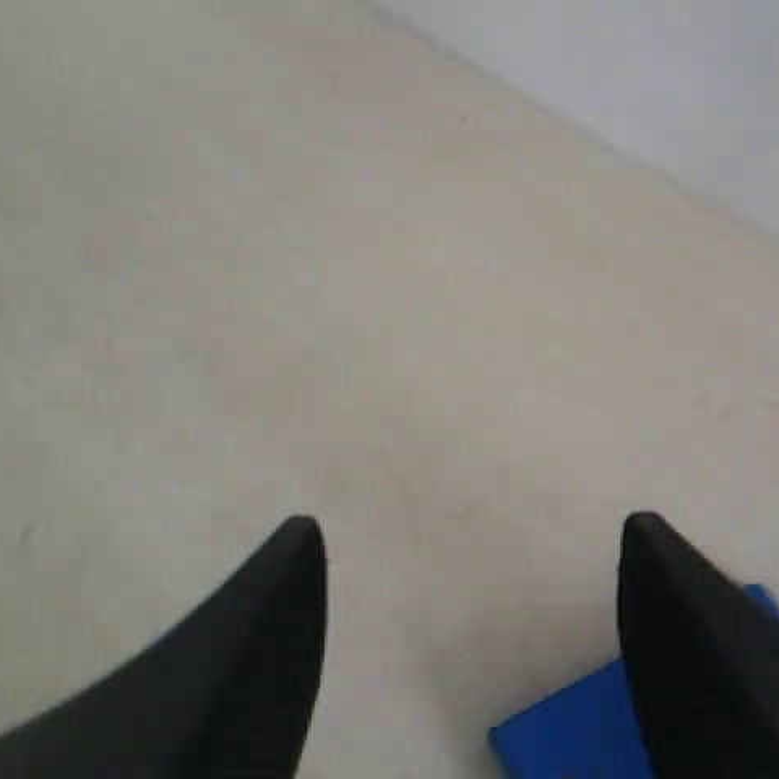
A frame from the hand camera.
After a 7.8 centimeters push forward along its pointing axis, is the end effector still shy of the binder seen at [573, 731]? yes
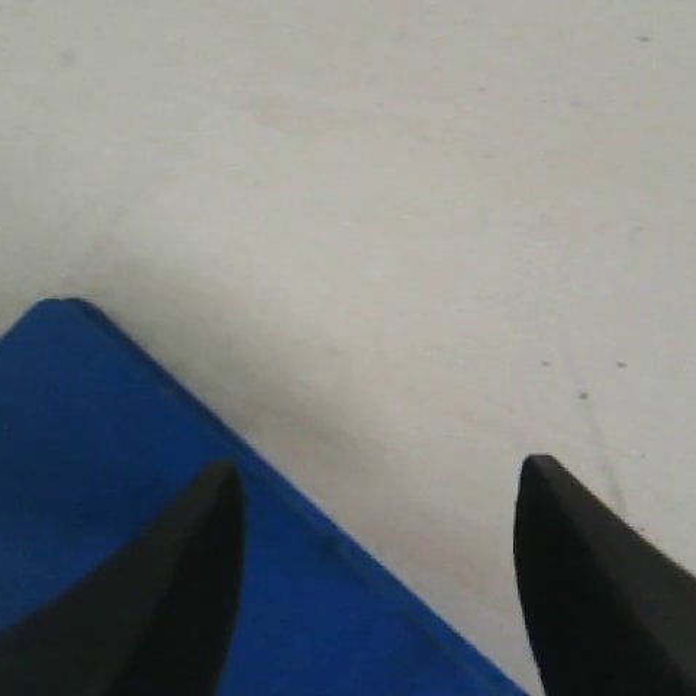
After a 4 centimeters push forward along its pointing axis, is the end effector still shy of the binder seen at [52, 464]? no
